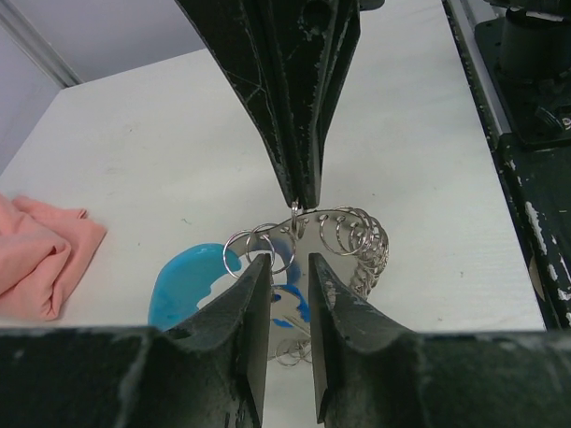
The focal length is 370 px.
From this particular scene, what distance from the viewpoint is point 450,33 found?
43.6 centimetres

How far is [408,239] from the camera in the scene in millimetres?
298

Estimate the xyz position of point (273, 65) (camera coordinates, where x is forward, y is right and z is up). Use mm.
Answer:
(107, -4, 43)

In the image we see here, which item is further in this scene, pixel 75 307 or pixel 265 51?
pixel 75 307

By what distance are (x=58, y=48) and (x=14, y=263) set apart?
0.550 meters

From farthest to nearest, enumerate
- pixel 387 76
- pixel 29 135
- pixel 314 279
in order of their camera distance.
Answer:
pixel 29 135, pixel 387 76, pixel 314 279

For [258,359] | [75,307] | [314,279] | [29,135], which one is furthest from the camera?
[29,135]

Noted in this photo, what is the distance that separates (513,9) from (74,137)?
610 millimetres

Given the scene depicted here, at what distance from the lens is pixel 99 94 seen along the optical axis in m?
0.649

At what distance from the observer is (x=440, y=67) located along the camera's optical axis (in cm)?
40.6

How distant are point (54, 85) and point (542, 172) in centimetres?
84.6

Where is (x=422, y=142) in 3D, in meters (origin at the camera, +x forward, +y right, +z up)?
(0.352, 0.134, 0.070)

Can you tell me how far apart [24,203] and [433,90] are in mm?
537

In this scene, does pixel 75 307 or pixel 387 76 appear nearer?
pixel 75 307

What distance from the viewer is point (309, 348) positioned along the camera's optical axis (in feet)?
0.899

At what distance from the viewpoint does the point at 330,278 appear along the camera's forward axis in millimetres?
114

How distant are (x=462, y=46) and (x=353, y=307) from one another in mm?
446

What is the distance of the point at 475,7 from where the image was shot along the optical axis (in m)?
0.444

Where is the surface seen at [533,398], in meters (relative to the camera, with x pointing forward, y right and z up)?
(0.029, 0.020, -0.015)

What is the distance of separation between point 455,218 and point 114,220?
371mm

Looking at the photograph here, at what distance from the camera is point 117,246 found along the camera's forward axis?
1.342 feet

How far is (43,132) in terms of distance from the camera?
2.084 ft

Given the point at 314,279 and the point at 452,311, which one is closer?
the point at 314,279
